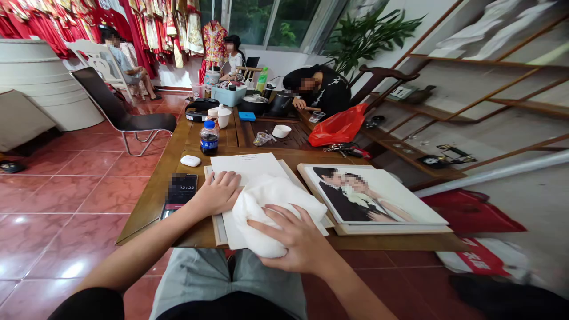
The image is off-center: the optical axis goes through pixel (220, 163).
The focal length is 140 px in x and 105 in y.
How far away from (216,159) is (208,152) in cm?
8.4

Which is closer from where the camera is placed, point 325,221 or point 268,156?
point 325,221

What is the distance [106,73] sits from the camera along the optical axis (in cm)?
198.0

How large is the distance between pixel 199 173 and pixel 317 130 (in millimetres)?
604

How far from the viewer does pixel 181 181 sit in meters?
0.41

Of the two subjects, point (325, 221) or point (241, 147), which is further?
point (241, 147)

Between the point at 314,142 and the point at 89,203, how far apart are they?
5.356ft

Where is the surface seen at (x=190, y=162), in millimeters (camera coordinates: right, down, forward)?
(-96, -6, 462)

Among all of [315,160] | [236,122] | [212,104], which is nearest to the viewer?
[315,160]

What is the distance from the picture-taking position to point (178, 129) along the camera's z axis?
63.4 centimetres

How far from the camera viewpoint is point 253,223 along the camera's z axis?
25.8 cm

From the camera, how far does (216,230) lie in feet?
0.98

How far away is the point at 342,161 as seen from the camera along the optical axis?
559 mm

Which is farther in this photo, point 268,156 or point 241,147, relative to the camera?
point 241,147

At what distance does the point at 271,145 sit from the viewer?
26.52 inches

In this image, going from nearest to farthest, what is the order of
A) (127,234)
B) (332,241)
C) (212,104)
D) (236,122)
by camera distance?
1. (127,234)
2. (332,241)
3. (236,122)
4. (212,104)

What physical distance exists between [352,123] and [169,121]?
4.603 ft

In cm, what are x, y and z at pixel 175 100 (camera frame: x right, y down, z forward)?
(-109.7, -208.1, 352.5)

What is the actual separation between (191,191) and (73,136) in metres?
2.41

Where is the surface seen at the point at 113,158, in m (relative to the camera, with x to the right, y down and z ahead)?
(-1.133, -0.076, 1.513)

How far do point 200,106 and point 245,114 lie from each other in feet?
0.88

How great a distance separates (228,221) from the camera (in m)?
0.29

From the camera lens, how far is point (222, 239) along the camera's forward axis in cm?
28.1
